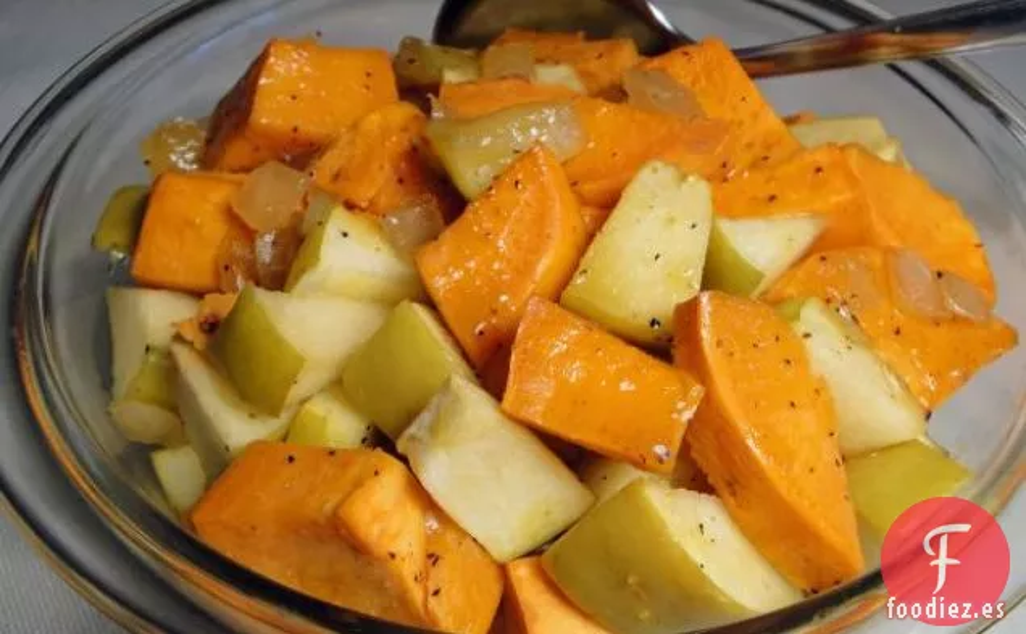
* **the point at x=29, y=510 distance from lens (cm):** 28.1
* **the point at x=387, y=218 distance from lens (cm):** 31.5
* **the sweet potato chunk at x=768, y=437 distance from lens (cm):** 27.4
